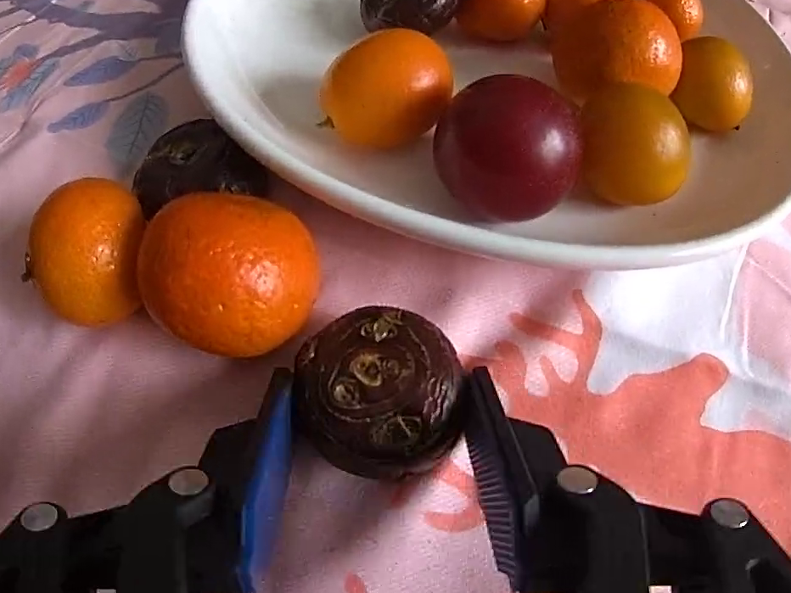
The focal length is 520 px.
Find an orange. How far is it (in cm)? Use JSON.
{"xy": [229, 269], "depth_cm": 10.7}
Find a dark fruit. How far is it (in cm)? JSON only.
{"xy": [380, 377], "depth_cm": 10.8}
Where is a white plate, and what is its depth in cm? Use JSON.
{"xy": [272, 13], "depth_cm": 20.2}
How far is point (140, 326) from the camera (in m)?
0.14
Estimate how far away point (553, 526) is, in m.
0.07
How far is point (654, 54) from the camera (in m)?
0.14
